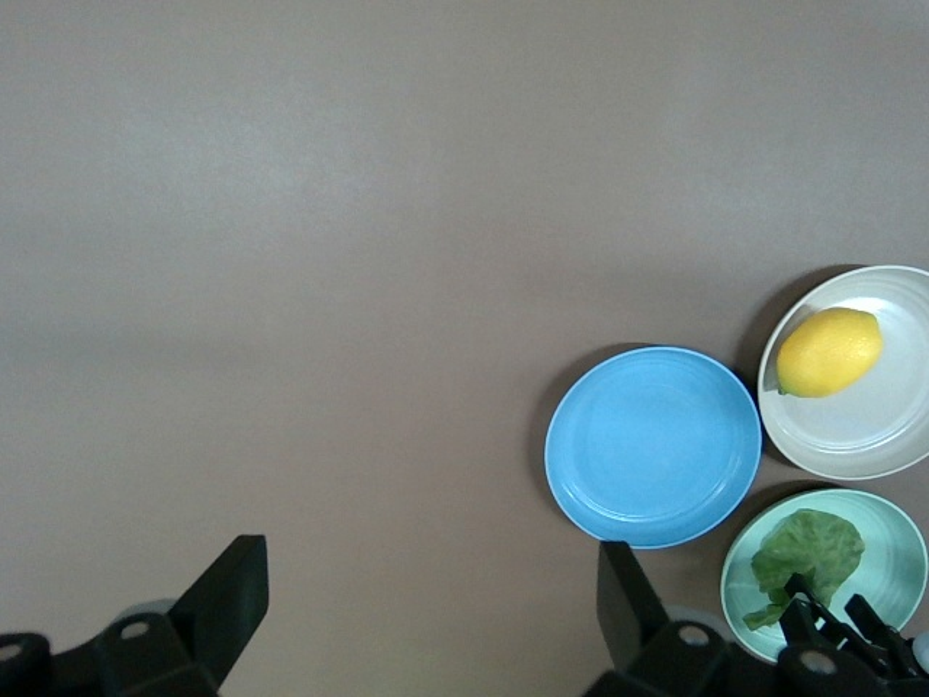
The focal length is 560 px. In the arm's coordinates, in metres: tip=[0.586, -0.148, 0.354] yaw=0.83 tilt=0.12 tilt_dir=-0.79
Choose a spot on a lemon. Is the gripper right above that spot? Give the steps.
Lemon: pixel (829, 353)
Going straight down, the gripper lands at: (460, 343)
Gap right in the image ≈ 0.299 m
Gap up in the image ≈ -0.001 m
Image right, in the arm's axes = (cos(yaw), sin(yaw)) = (cos(0.83), sin(0.83)) = (0.675, 0.738)
Image up, in the arm's axes = (-sin(yaw), cos(yaw)) = (-0.738, 0.675)
Move = gap right * image right + gap up * image up = 0.299 * (0.675, 0.738) + (-0.001) * (-0.738, 0.675) = (0.203, 0.220) m
Target = tip + move = (0.586, -0.148) + (0.203, 0.220) = (0.789, 0.072) m
Length of the move = sqrt(0.203^2 + 0.220^2) = 0.299 m
Lined up (within 0.02 m)? 0.299 >= 0.02, so no
